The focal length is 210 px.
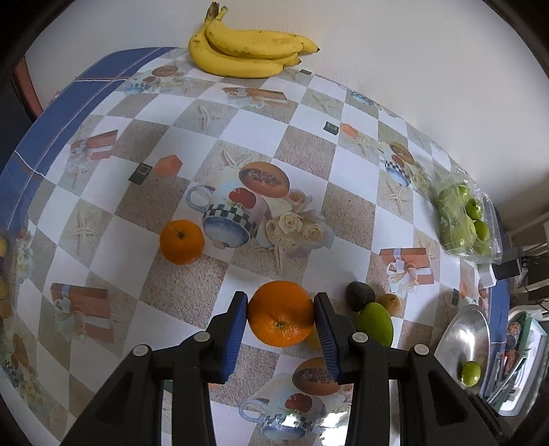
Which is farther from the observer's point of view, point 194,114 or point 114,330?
point 194,114

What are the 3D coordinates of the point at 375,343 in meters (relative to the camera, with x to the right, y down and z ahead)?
(0.039, 0.041, 0.071)

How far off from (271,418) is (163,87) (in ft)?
1.443

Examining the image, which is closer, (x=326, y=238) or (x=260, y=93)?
(x=326, y=238)

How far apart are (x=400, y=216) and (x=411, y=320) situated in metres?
0.132

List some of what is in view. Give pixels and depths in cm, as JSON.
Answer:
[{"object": "green mango", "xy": [374, 324], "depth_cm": 15.7}, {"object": "small brown fruit", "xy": [390, 303], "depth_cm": 18.0}, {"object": "checked tabletop", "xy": [349, 178], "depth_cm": 23.7}, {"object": "smaller orange", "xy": [182, 241], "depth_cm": 14.9}, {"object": "dark fruit", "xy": [359, 296], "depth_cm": 17.5}]

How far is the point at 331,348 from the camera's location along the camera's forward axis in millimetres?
79

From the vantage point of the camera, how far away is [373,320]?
0.522ft

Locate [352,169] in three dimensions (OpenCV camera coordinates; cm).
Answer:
(9.2, -8.9, 24.2)

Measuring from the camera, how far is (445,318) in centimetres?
21.7

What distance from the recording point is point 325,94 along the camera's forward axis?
28.6cm

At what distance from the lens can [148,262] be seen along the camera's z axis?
163mm

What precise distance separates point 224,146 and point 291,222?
11.3 cm

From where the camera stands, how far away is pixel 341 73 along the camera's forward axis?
0.294 metres

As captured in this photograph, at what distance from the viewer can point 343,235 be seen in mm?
213

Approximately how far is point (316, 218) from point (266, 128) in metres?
0.129

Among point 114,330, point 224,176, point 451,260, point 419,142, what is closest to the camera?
point 114,330

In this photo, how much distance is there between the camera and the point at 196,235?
0.157m
